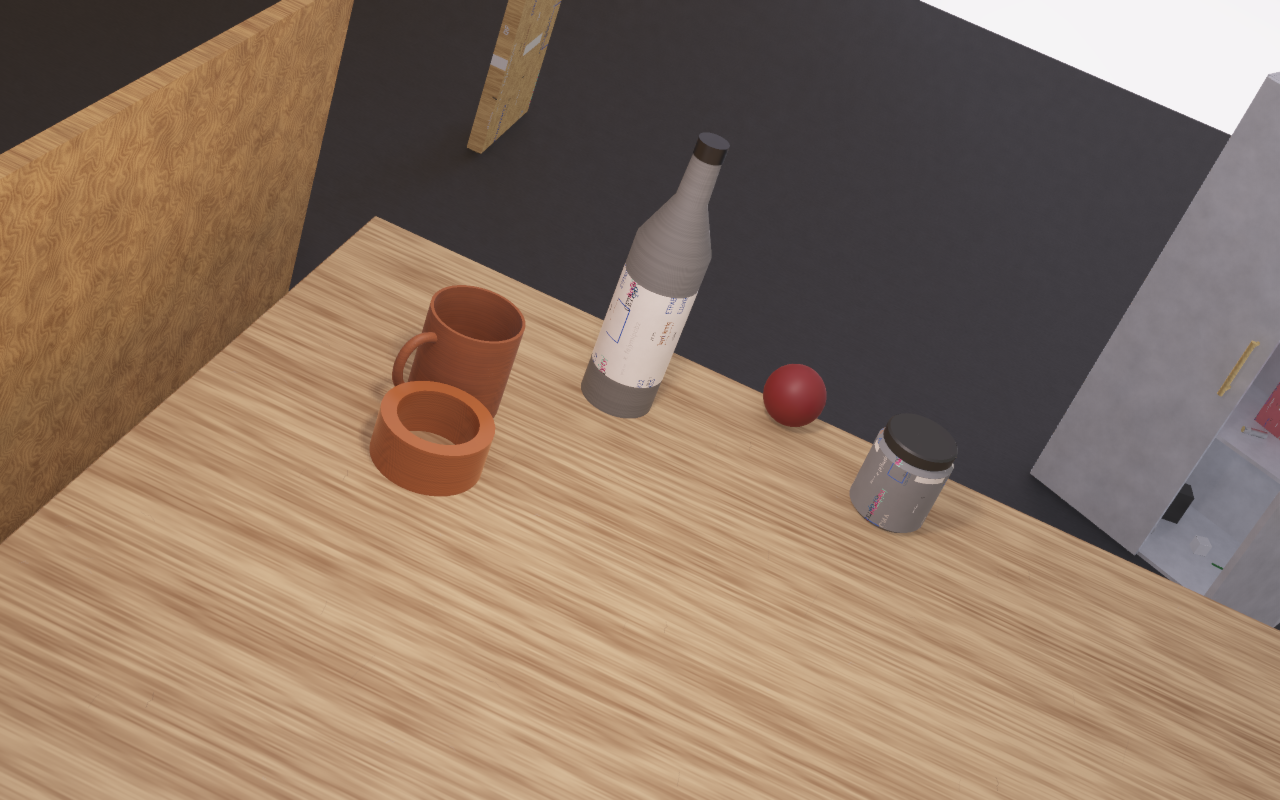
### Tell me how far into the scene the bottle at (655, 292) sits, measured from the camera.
4.9 feet

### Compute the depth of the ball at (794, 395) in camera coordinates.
5.3 feet

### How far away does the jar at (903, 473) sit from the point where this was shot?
5.0 feet

